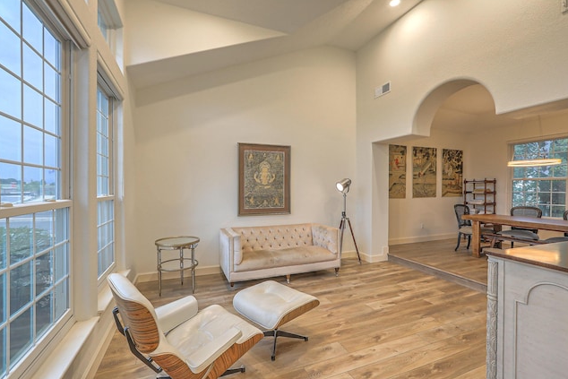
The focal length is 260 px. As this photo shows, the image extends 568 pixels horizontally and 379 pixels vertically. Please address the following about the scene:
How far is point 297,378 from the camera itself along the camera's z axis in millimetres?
1877

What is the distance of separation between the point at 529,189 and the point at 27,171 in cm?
859

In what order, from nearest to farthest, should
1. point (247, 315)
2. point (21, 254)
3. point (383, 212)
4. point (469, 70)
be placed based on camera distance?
point (21, 254)
point (247, 315)
point (469, 70)
point (383, 212)

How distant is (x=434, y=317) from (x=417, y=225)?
13.0 ft

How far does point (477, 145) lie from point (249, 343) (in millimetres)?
7846

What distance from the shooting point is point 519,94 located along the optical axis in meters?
2.70

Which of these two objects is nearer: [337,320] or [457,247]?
[337,320]

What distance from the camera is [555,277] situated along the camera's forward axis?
1356 millimetres

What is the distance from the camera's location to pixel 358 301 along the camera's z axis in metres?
3.16

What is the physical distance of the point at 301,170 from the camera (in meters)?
4.75

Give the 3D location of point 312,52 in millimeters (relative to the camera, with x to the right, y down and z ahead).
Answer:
(527, -2570, 4814)

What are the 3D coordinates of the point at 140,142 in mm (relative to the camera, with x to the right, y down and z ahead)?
(-2130, -703, 3794)

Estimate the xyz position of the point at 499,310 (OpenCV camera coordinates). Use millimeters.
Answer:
(1347, 756, 1602)

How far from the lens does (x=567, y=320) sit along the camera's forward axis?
1318mm

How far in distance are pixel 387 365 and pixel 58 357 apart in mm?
2209

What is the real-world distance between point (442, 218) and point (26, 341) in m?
7.65

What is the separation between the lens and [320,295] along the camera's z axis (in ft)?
11.0

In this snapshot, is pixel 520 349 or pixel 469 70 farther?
pixel 469 70

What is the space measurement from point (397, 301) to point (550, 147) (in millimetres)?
5682

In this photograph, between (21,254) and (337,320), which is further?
(337,320)

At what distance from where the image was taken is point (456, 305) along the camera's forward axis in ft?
10.0

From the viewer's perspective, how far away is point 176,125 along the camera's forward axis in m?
3.98

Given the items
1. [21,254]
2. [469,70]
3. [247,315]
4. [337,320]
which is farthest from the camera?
[469,70]
